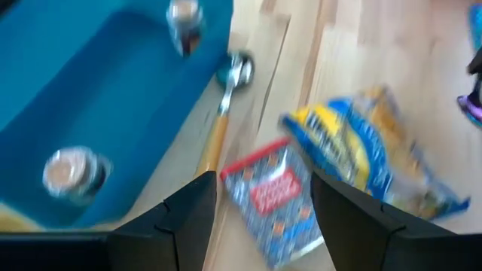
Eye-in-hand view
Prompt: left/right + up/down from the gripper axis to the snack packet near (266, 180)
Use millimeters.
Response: right 8 millimetres; down 39 millimetres

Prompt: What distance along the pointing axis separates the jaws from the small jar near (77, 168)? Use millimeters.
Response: 59 millimetres

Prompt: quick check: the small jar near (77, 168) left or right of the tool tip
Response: left

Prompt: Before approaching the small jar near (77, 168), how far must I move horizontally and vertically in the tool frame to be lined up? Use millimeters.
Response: left 129 millimetres; down 25 millimetres

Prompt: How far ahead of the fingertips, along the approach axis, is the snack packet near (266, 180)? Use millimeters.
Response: 68 millimetres

